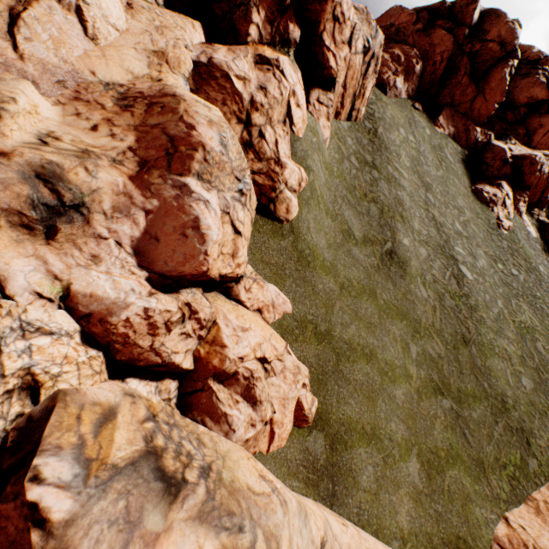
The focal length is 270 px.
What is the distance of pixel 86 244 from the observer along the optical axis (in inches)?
263

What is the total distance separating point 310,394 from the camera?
1116 centimetres

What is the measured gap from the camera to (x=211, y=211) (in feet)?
24.9

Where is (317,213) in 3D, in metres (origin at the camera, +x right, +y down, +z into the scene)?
(2.35, -3.33, 14.88)

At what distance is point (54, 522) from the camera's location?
3.99 meters

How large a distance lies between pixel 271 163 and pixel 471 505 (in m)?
19.1

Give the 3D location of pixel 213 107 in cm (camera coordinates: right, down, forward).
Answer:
(-205, -558, 918)

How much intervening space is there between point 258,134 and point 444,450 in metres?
18.4

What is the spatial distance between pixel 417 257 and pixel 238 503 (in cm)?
1839

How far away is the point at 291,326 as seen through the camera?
39.4 feet

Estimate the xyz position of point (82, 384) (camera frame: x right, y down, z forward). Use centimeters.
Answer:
(-429, 247, 614)

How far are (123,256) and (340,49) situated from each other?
1840cm

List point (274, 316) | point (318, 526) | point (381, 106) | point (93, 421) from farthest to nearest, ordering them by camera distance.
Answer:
point (381, 106)
point (274, 316)
point (318, 526)
point (93, 421)

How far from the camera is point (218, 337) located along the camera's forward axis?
8789mm

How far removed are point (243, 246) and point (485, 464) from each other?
1772 cm

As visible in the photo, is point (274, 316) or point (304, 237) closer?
point (274, 316)

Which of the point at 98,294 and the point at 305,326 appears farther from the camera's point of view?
the point at 305,326

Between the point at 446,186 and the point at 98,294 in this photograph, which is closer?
the point at 98,294

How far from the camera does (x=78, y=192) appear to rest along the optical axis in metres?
6.85

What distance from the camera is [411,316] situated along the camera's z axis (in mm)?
17156

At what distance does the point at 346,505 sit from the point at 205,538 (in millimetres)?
7417

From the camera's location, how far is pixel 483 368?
1806 cm

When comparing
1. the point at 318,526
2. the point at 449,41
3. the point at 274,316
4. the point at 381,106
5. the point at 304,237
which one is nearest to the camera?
the point at 318,526
